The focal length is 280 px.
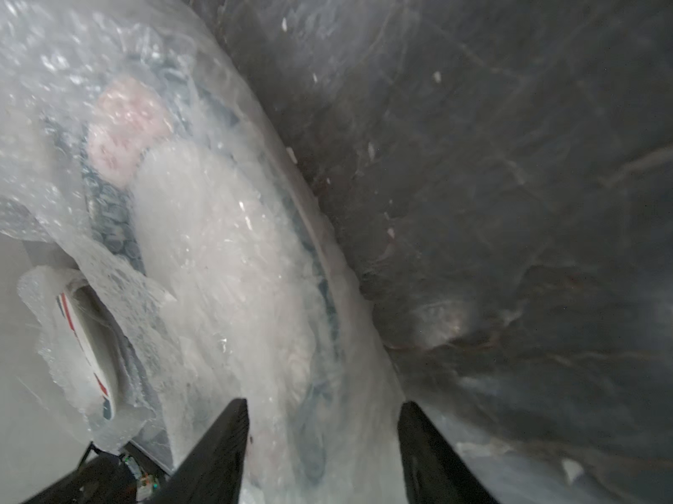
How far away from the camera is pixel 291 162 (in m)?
0.10

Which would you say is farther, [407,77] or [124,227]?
[124,227]

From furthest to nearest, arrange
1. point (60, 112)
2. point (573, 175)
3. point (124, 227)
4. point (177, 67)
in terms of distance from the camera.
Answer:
point (124, 227) > point (60, 112) > point (177, 67) > point (573, 175)

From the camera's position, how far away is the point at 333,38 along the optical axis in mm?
84

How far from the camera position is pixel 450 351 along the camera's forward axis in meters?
0.09

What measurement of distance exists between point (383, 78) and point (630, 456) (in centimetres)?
11.1

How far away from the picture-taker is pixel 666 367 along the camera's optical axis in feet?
0.21

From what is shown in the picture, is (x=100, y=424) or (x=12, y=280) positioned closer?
(x=100, y=424)

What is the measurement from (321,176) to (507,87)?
0.06 m

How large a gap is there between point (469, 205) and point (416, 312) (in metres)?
0.04

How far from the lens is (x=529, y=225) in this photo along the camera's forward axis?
70 millimetres

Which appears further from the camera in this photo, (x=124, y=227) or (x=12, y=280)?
(x=12, y=280)

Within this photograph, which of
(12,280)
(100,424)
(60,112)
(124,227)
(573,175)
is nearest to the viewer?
(573,175)

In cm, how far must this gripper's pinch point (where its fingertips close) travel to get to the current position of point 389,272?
4.8

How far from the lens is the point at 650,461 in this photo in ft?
0.23

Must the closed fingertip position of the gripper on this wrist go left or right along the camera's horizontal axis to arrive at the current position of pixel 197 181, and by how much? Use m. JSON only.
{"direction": "left", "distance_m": 0.051}

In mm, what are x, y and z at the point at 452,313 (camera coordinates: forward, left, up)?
(88, -35, -18)

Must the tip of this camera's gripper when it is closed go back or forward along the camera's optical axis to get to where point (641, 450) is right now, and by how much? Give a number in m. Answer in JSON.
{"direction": "back", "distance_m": 0.025}

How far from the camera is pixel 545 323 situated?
7.4 centimetres

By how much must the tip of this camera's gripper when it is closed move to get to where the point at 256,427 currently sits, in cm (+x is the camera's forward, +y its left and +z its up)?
(2.5, 3.3, -1.9)

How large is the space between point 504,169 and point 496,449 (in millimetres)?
82

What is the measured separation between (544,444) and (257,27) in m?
0.15

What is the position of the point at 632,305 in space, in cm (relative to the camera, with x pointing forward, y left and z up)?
(6.4, -6.5, -1.1)

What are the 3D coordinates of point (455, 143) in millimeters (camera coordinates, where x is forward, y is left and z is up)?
(74, -31, 26)

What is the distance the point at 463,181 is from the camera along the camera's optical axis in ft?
0.25

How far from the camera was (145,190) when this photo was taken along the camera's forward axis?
0.12 metres

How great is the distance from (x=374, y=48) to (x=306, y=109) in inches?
1.11
